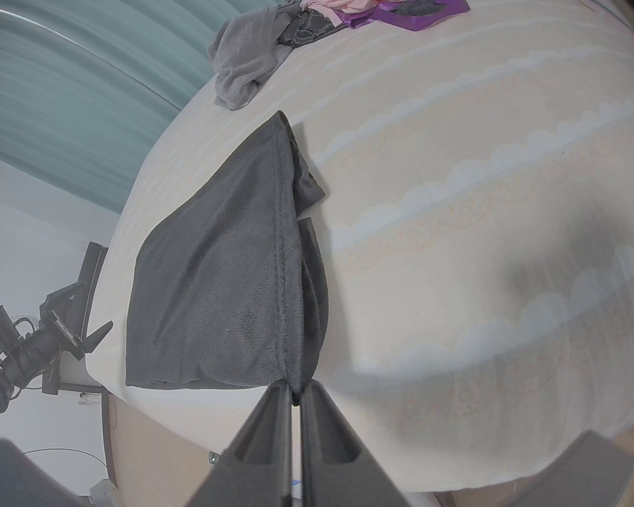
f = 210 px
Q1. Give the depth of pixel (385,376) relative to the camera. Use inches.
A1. About 3.4 inches from the camera.

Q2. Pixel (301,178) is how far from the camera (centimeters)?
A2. I'd say 14.3 centimeters.

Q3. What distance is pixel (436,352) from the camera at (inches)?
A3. Maybe 3.1 inches.

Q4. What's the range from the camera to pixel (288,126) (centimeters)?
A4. 17.5 centimeters, roughly.

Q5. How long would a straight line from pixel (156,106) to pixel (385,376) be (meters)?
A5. Roughly 1.996 meters.

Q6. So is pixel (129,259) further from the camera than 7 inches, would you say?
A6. Yes.

